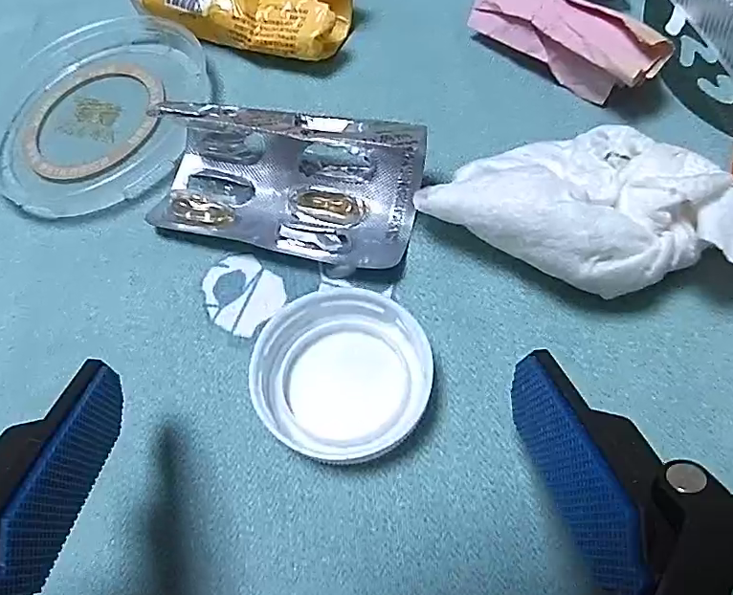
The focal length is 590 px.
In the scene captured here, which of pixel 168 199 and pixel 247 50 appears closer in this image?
pixel 168 199

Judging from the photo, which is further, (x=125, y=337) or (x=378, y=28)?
(x=378, y=28)

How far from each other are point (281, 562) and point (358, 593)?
0.018 metres

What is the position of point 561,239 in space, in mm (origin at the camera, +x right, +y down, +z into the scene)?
(43, -12, 126)

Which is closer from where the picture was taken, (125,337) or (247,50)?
(125,337)

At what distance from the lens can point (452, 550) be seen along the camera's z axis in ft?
0.388

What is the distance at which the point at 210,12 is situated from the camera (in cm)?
17.9

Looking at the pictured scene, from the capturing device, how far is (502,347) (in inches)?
5.44

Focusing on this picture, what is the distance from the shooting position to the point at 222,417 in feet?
0.445

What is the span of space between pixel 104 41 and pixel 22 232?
94 millimetres

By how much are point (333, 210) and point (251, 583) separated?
0.316ft

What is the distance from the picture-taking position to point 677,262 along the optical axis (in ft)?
0.411

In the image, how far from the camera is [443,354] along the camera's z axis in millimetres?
139

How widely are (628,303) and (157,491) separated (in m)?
0.123

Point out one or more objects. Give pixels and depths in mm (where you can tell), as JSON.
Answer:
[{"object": "clear round lid", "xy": [102, 129]}, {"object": "white bottle cap", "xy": [342, 387], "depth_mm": 134}]

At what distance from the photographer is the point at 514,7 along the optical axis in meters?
0.169

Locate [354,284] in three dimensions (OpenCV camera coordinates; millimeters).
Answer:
(-3, -3, 149)

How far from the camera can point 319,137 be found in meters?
0.142
